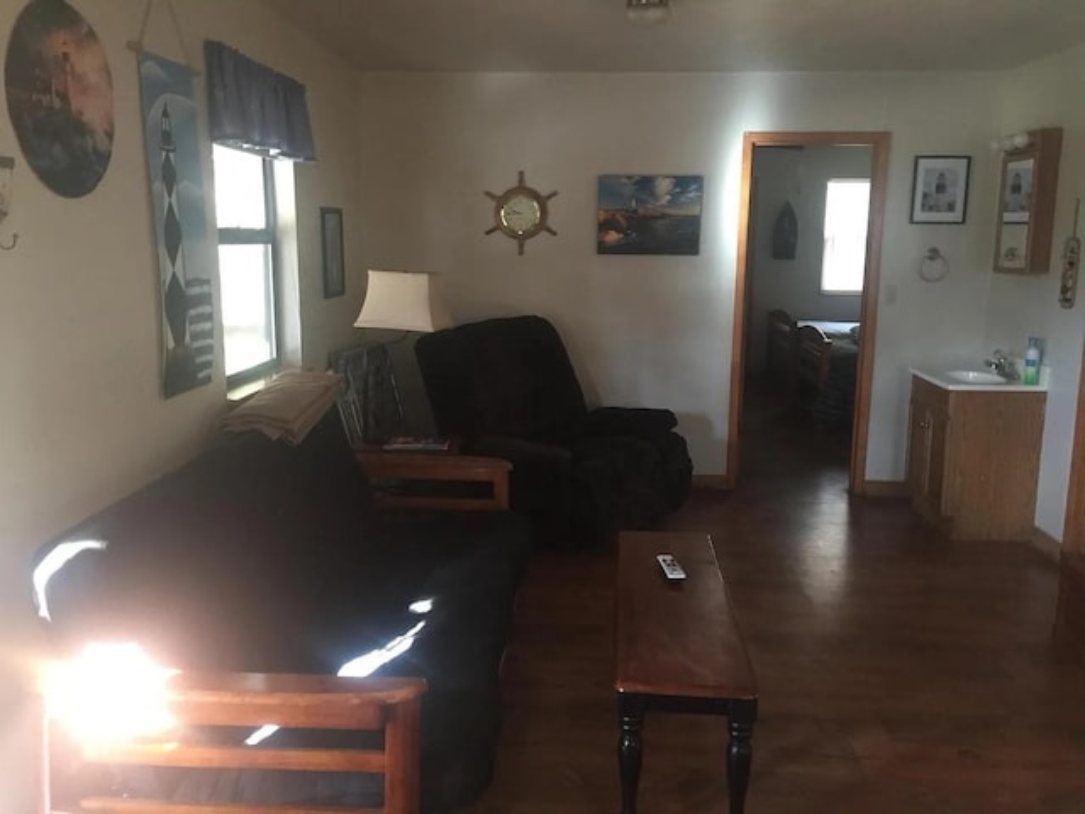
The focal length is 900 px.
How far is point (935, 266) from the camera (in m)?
4.918
